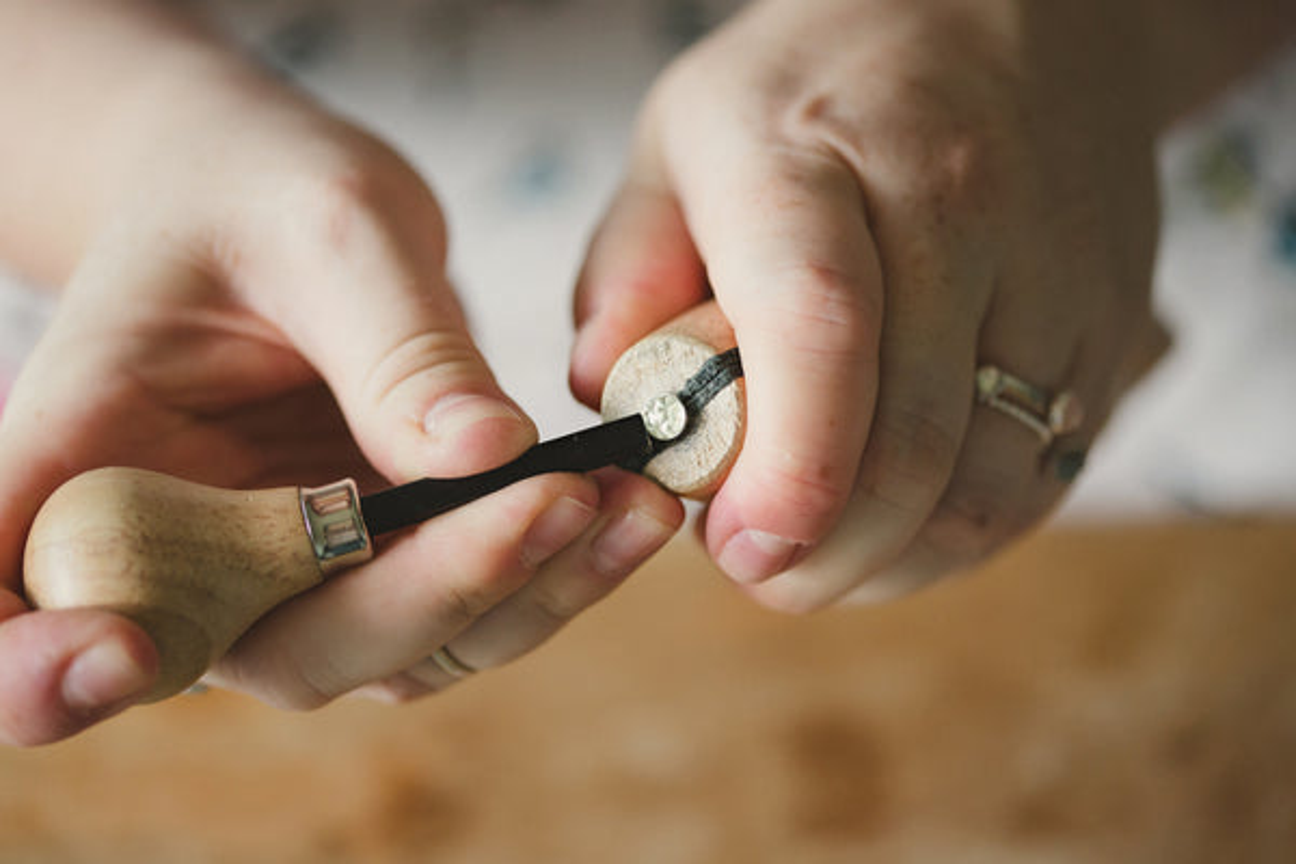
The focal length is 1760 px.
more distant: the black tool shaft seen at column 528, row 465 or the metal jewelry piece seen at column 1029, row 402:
The metal jewelry piece.
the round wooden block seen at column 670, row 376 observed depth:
25 cm.
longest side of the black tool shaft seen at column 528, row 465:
4 cm.
